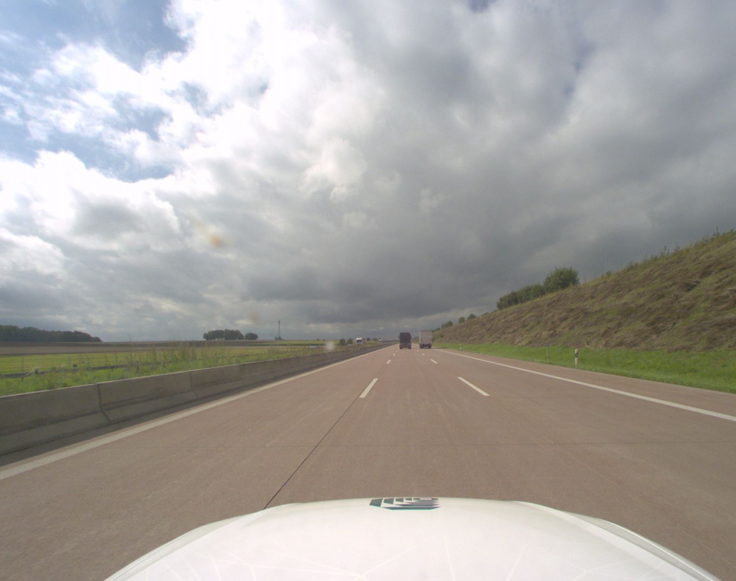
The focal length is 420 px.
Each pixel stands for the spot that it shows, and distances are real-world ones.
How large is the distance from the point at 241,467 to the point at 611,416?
6851mm

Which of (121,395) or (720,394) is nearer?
(121,395)

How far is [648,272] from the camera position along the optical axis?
39587mm

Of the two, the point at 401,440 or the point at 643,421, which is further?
the point at 643,421

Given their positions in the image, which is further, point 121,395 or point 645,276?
point 645,276

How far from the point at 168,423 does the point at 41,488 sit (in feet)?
11.5

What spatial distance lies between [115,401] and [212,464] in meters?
4.79

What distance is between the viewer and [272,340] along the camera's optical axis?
64.4 ft

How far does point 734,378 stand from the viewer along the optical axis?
541 inches

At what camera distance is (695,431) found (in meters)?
6.13

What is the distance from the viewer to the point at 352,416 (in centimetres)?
843

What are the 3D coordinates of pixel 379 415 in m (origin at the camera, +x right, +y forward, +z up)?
(0.24, 8.42, -2.56)

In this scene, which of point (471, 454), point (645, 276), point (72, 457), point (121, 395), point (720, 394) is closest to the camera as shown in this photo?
point (471, 454)

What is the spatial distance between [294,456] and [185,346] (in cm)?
1097

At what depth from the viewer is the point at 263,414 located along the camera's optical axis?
29.4 ft

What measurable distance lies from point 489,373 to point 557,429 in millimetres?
12073

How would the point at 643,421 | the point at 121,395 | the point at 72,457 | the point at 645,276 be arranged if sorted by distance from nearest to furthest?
the point at 72,457 < the point at 643,421 < the point at 121,395 < the point at 645,276

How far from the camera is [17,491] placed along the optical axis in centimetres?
451

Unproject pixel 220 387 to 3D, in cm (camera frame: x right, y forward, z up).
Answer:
(-463, 1328, -308)

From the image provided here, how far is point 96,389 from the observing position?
831 centimetres

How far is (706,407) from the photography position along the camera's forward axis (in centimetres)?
827

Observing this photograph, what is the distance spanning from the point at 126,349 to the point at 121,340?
0.27 metres

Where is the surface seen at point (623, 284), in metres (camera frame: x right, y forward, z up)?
(26.46, 41.87, 0.61)
